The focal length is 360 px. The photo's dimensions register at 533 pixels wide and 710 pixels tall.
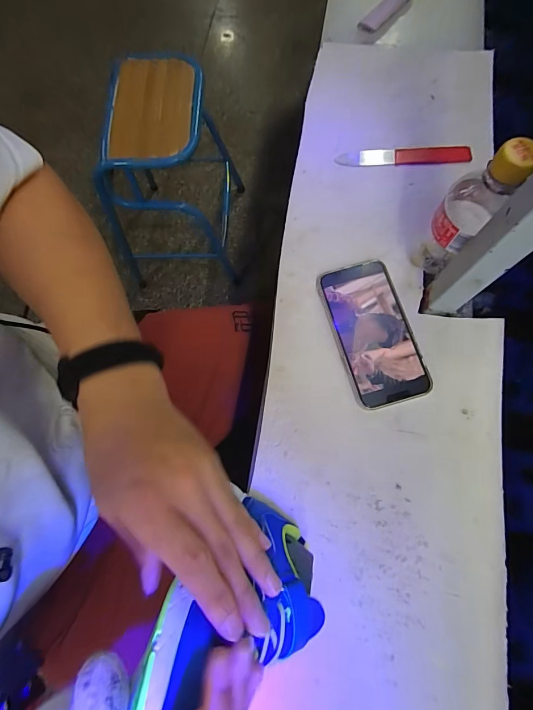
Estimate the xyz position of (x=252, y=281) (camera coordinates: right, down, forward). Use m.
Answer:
(-0.047, -0.249, 1.216)

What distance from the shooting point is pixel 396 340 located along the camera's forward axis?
39.2cm

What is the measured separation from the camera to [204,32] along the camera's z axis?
1.60 metres

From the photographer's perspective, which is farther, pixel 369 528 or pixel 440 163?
pixel 440 163

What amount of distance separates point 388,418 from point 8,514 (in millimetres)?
368

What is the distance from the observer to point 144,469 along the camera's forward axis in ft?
0.73

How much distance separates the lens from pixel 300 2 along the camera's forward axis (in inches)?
58.90

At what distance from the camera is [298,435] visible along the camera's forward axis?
38.1 centimetres

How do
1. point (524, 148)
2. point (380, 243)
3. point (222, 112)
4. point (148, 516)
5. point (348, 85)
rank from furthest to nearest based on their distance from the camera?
point (222, 112)
point (348, 85)
point (380, 243)
point (524, 148)
point (148, 516)

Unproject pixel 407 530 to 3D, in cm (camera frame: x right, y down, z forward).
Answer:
(13.9, 17.3, 35.4)

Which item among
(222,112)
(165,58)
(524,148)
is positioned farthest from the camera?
(222,112)

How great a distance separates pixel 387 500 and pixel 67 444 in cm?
33.6

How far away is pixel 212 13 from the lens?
1554mm

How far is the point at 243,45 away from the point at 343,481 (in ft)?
6.06

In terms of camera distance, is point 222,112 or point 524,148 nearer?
point 524,148

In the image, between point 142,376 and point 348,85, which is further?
point 348,85

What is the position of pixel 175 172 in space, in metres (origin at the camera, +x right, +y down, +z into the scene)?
(-0.330, -0.663, 1.309)

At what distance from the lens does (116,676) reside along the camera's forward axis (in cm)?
16.5

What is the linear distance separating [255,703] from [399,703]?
0.427 feet

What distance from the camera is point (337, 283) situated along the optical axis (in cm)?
41.0

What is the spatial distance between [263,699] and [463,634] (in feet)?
0.64

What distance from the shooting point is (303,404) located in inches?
15.38

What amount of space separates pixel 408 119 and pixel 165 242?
3.144ft
